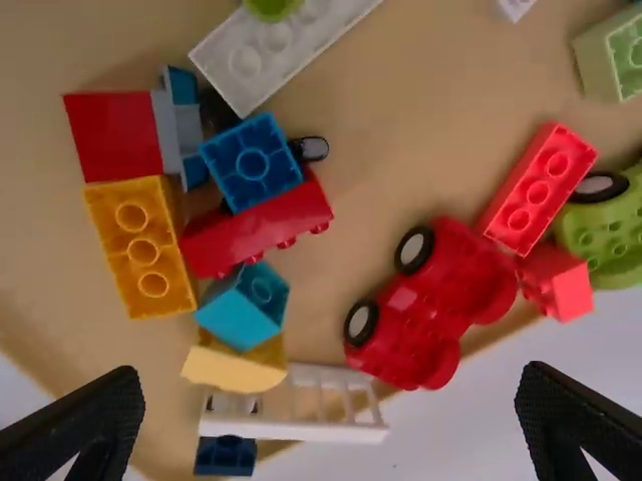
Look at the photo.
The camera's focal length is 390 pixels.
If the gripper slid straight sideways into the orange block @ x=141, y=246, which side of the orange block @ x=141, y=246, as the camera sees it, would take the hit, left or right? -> right
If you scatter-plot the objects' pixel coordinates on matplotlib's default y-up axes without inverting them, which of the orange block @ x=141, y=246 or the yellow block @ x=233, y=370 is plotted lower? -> the orange block
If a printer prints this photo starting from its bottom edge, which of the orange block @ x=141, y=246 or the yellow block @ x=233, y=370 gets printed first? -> the yellow block
